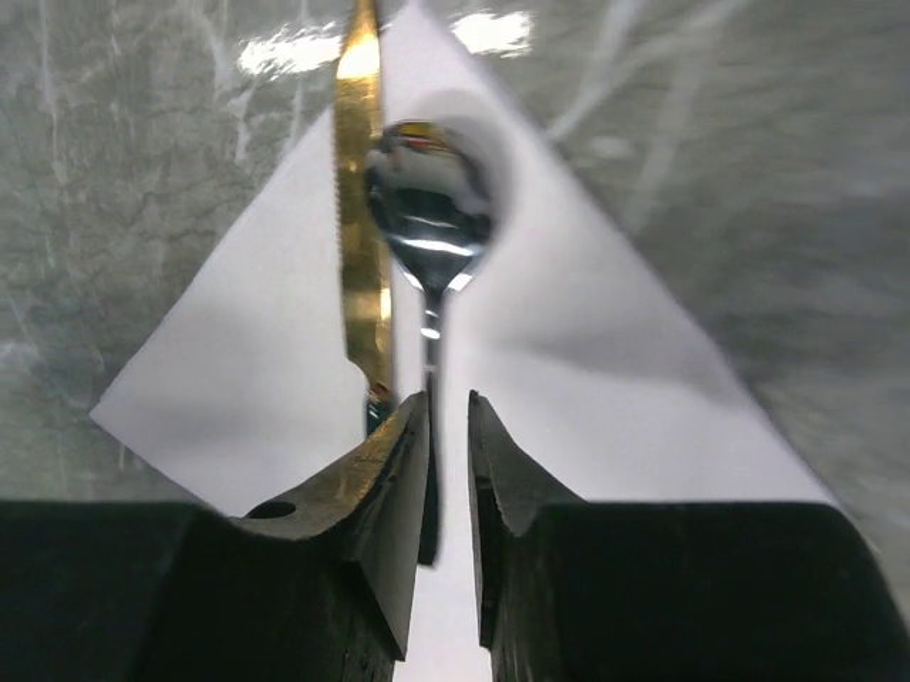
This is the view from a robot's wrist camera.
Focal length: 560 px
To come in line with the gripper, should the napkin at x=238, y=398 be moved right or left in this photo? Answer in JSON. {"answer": "right"}
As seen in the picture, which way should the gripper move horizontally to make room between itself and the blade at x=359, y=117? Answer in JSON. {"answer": "right"}
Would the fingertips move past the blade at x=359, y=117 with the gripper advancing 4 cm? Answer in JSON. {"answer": false}
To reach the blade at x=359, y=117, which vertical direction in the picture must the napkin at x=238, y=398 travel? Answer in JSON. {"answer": "up"}
